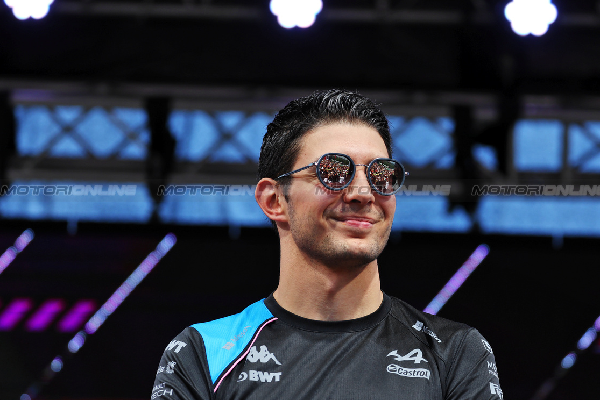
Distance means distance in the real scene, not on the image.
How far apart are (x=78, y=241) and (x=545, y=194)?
3.92m

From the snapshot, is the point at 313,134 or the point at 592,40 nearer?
the point at 313,134

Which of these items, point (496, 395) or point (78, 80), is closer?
point (496, 395)

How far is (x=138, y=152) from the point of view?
10.0 metres

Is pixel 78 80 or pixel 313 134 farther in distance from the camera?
pixel 78 80

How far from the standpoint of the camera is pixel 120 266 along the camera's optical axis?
10.8 m

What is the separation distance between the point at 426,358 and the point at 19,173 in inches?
281

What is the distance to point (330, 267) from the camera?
3.06 metres

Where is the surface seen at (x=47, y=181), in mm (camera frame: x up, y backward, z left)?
(146, -9943, 1993)

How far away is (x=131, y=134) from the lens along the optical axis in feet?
31.9

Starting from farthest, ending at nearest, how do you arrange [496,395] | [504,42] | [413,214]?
[413,214] → [504,42] → [496,395]

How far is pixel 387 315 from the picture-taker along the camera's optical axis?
130 inches

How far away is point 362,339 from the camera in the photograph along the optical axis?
3.12 metres

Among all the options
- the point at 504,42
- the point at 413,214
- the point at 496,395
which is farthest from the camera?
the point at 413,214

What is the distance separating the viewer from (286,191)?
321cm

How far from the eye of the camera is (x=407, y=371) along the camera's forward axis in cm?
301

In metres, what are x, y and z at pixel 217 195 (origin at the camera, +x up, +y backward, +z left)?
(0.03, -10.22, 0.67)

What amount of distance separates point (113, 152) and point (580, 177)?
3726 mm

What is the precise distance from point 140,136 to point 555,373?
4030 millimetres

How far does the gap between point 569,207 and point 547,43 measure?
1.88m

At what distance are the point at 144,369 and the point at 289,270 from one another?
7.67 metres

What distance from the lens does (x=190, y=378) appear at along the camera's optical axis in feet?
9.76

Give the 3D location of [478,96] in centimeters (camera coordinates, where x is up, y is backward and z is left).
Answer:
(76, -926, -131)
